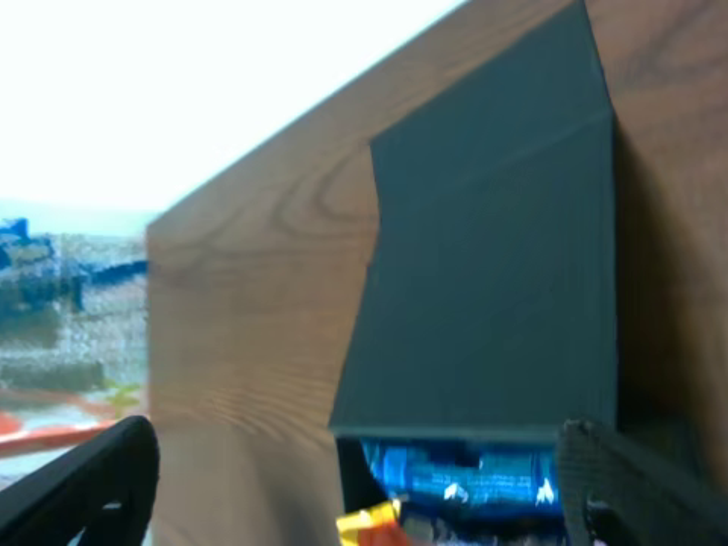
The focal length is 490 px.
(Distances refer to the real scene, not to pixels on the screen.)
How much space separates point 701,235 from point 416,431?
0.580ft

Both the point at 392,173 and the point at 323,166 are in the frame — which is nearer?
the point at 392,173

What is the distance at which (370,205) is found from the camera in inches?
17.26

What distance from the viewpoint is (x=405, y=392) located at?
29.8cm

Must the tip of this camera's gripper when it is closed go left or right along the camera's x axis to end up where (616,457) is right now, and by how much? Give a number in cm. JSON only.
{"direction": "right", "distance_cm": 4.0}

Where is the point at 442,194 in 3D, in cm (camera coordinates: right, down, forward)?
(5.8, -5.8, 36.8)

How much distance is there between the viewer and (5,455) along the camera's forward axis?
0.817 metres

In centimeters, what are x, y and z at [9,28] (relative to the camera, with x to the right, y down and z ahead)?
(-34.0, -23.6, 46.0)

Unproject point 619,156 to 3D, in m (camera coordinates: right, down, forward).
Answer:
(0.141, -0.064, 0.273)

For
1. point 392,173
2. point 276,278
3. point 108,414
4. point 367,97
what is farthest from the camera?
point 108,414

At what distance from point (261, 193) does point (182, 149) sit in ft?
0.479

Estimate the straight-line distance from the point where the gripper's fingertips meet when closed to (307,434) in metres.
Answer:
0.441

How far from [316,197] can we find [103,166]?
0.429 metres

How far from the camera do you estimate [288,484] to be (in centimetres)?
53.7

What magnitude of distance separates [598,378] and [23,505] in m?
0.207

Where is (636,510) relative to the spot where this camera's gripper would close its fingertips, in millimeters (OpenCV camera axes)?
(39, -2, -28)

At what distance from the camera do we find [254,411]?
0.604 m

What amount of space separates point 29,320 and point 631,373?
3.097 ft

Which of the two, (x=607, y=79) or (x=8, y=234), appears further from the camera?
(x=8, y=234)

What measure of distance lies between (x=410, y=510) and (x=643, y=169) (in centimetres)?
23.4

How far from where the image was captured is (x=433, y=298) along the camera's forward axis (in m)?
0.318

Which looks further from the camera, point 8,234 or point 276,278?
point 8,234

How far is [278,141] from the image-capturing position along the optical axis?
1.865 feet

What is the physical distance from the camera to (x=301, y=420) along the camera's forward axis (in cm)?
52.0

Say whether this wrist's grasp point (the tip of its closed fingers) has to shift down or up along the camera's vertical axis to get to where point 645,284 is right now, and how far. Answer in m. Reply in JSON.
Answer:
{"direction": "up", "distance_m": 0.028}

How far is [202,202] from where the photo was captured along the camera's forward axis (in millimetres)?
745

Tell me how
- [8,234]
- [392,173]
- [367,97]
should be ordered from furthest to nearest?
[8,234], [367,97], [392,173]
